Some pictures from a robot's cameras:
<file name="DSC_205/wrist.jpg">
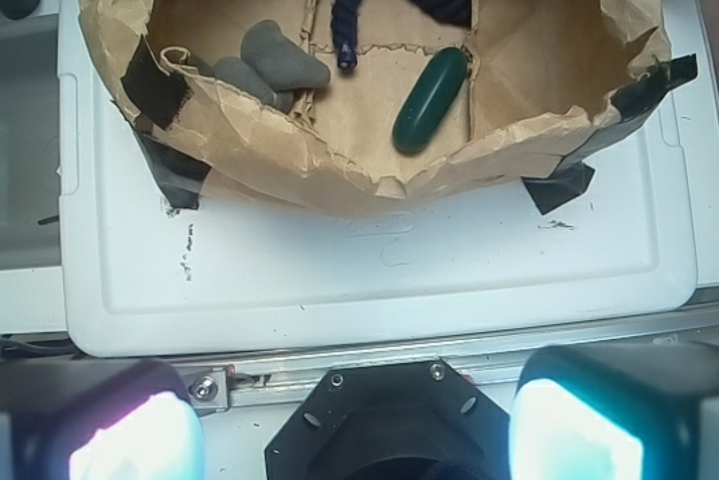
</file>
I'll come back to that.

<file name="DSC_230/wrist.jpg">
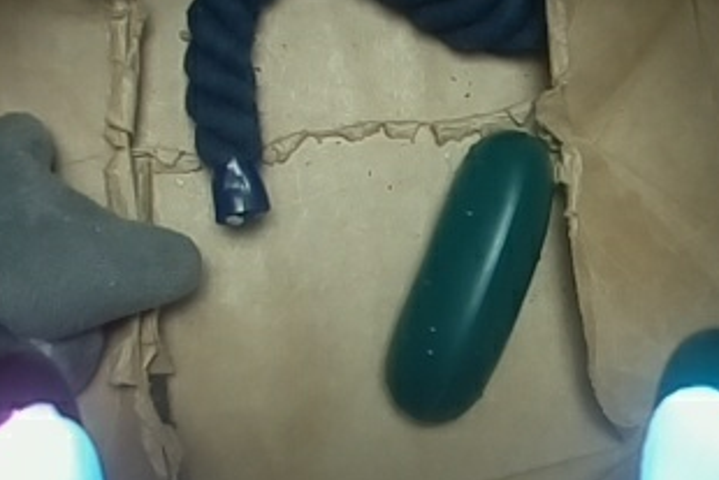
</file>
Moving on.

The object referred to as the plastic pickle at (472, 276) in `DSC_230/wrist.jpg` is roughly 7.4 cm long.
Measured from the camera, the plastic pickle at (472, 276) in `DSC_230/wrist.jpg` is 17.5 cm away.
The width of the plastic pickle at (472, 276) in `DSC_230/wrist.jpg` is 2.5 cm.
